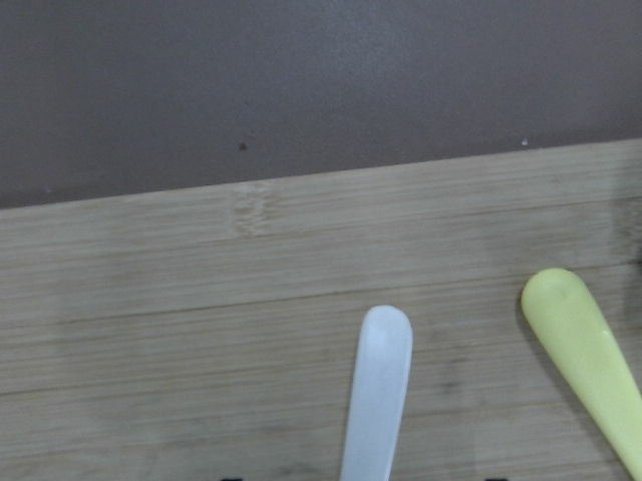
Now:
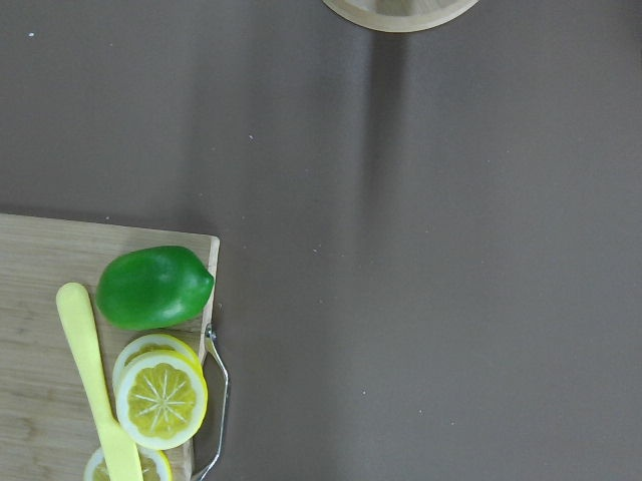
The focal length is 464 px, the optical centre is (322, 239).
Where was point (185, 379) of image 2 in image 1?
out of view
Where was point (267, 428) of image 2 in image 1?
out of view
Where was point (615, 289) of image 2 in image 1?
out of view
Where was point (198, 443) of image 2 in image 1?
out of view
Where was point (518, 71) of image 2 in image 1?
out of view
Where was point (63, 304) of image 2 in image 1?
[552, 315]
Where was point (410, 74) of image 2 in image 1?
out of view
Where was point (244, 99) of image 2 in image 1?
out of view
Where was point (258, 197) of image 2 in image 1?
out of view
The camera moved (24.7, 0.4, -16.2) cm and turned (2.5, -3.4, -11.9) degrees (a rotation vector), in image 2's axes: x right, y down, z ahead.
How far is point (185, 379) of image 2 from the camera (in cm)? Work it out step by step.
Match in image 1: out of view, so can't triangulate
Depth by eye ≈ 29.2 cm
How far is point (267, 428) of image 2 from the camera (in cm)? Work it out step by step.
Match in image 1: out of view, so can't triangulate
Depth by eye ≈ 31.7 cm
